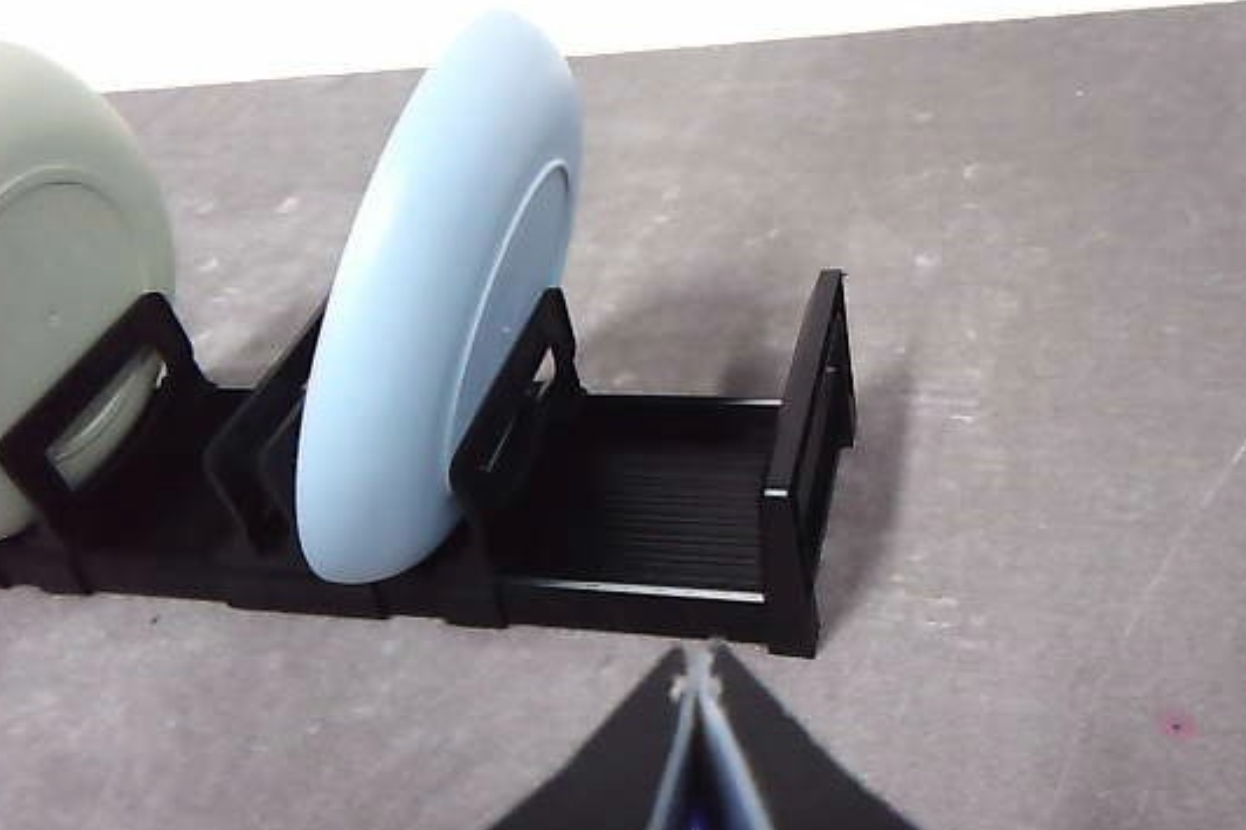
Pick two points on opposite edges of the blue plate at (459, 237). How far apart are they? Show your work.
Real size ≈ 18.0 cm
Edges: (331, 578), (540, 34)
Apparent size = √((540 - 331)² + (578 - 34)²) = 583 px
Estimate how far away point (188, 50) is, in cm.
85.5
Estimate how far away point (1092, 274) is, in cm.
48.3
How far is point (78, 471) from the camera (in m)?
0.446
